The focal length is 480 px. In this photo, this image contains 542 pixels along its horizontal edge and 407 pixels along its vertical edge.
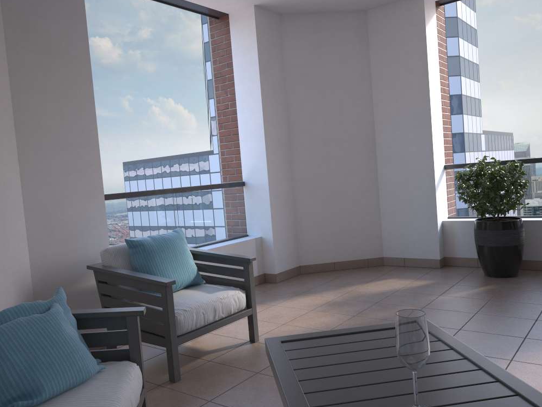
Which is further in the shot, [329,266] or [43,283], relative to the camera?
[329,266]

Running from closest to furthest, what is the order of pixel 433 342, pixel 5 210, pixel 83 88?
pixel 433 342 < pixel 5 210 < pixel 83 88

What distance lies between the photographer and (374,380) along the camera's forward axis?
1552mm

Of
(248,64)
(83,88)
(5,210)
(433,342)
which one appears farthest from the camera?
(248,64)

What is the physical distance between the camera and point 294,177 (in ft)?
17.8

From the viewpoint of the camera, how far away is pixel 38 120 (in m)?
3.16

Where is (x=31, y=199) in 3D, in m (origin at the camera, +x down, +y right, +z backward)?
(-0.02, -1.55, -3.11)

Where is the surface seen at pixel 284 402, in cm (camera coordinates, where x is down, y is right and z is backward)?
(62, 4, -150)

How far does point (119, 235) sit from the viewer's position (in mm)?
4027

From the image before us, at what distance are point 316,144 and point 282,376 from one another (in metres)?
4.04

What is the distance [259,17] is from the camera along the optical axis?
16.5 feet

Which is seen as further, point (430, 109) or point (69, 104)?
point (430, 109)

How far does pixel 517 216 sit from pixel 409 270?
123 cm

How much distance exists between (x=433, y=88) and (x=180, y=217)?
3006 millimetres

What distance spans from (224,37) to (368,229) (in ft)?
8.79

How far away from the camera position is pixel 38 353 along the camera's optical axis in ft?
5.76

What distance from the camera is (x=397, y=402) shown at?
1397 millimetres

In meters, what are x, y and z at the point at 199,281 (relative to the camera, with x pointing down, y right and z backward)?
(0.55, -0.51, -3.41)

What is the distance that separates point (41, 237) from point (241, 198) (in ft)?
7.93

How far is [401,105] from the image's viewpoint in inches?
209

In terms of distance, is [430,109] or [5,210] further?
[430,109]

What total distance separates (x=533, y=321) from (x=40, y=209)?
3.41m

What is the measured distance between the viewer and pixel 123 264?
3.20 metres
